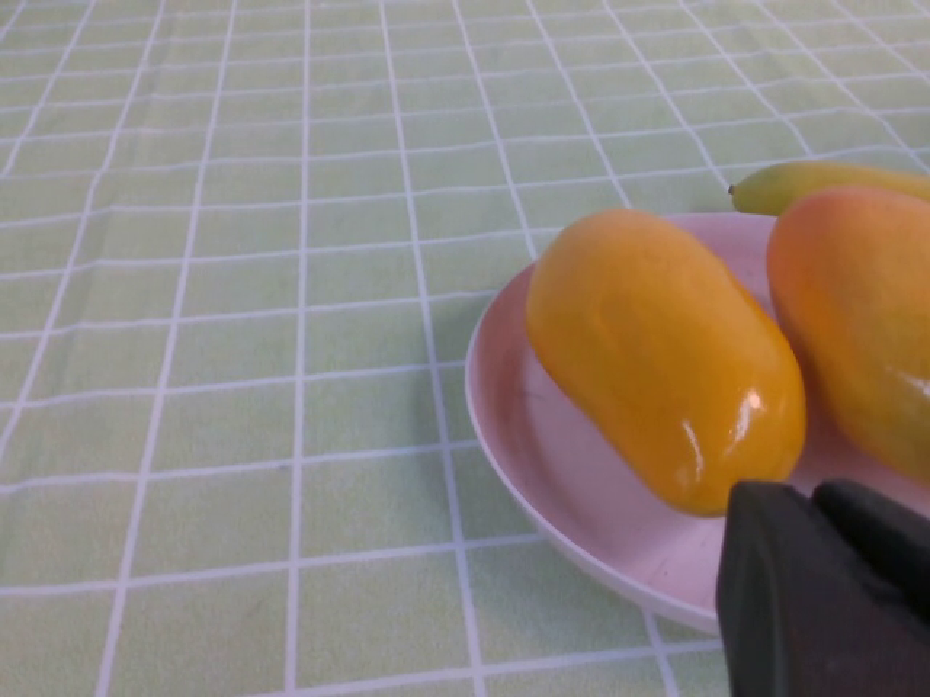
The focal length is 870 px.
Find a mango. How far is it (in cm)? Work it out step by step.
Pixel: (644, 327)
Edges: (594, 423), (746, 291)
Apparent span = √((746 − 594)² + (423 − 291)²) = 201 px
True span ≈ 6.1 cm
Depth = focal length × true span / apparent span = 870 × 6.1 / 201 = 26.4 cm
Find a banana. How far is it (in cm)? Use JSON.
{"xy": [770, 189], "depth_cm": 35.1}
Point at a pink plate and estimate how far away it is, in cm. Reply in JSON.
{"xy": [654, 552], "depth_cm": 25.1}
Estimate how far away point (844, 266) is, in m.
0.260
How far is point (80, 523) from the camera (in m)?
0.268
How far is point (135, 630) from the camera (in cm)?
24.1
